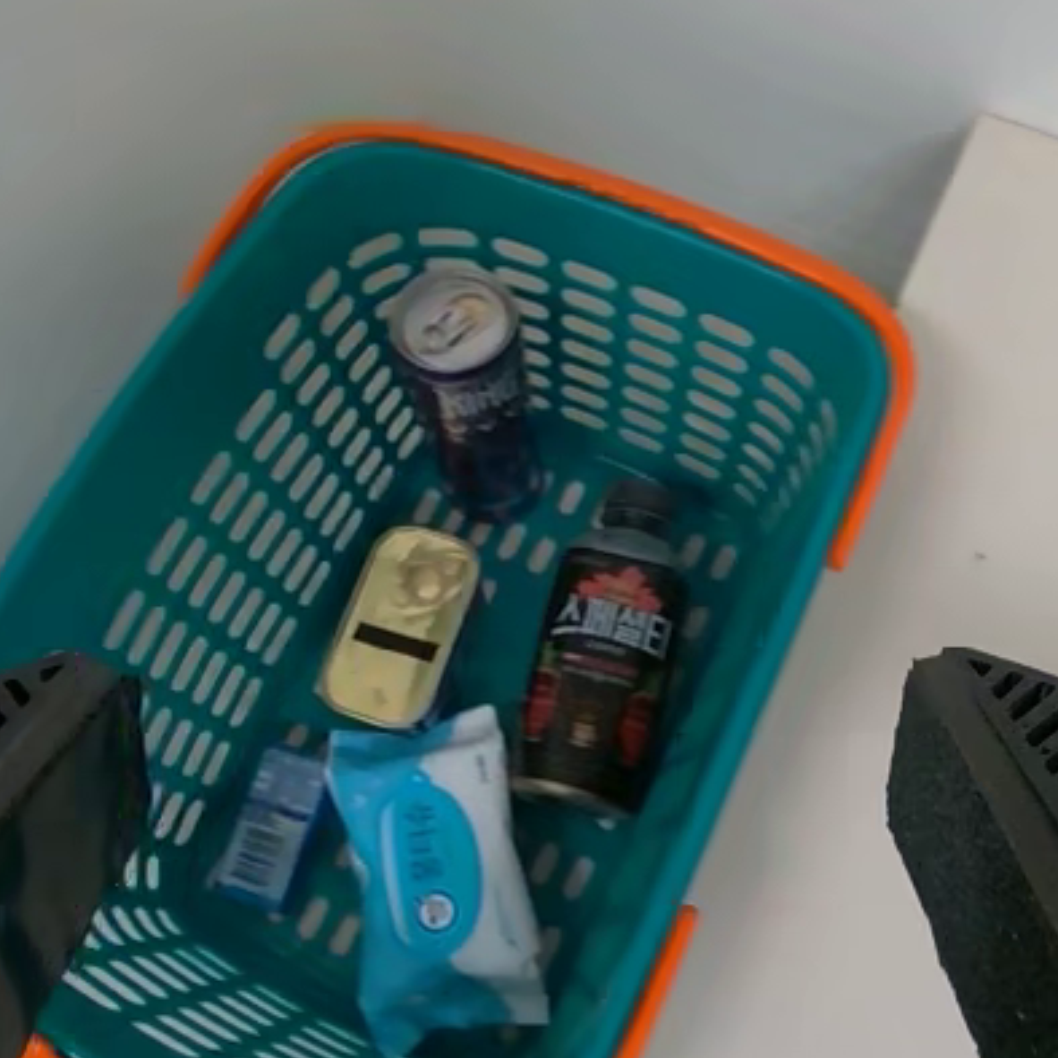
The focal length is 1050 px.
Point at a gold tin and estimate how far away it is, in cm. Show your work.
Location: (414, 592)
Opposite edges: (366, 719), (436, 533)
Size in pixels = √((436 − 366)² + (719 − 533)²) = 199 px
Actual size ≈ 9.8 cm
Distance = focal length × actual size ÷ size in pixels = 1050 × 9.8 ÷ 199 = 51.7 cm
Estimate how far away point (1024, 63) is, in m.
0.462
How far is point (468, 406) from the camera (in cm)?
45.9
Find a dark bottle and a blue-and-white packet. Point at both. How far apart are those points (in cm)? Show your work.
Dark bottle: pixel (618, 602), depth ≈ 48.9 cm
Blue-and-white packet: pixel (420, 798), depth ≈ 47.5 cm
Difference in the image plane ≈ 12.7 cm
Depth difference = 48.9 − 47.5 = 1.4 cm
Straight-line distance = √(difference in the image plane² + depth difference²) = √(12.7² + 1.4²) = 12.8 cm
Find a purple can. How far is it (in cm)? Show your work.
Location: (457, 315)
Opposite edges: (418, 402), (524, 387)
Size in pixels = √((524 − 418)² + (402 − 387)²) = 107 px
Actual size ≈ 4.7 cm
Distance = focal length × actual size ÷ size in pixels = 1050 × 4.7 ÷ 107 = 46.1 cm
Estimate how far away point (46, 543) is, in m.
0.361
